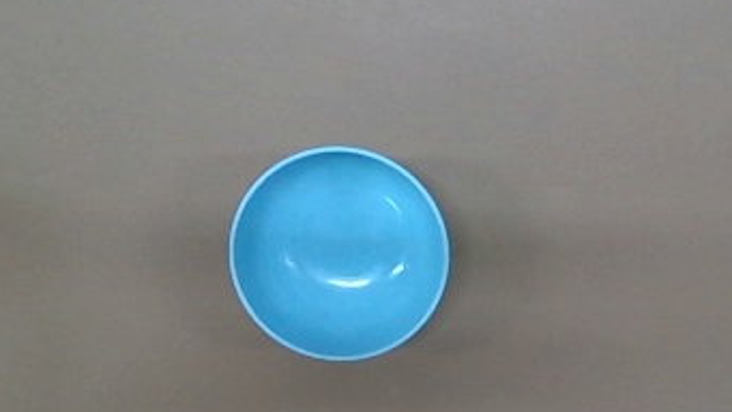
1. Quick one: is the blue bowl at <338, 237> under 6 centimeters wide?
no
2. I'd like the distance from the camera to the blue bowl at <338, 237>. Answer in cm.
54.8 centimeters
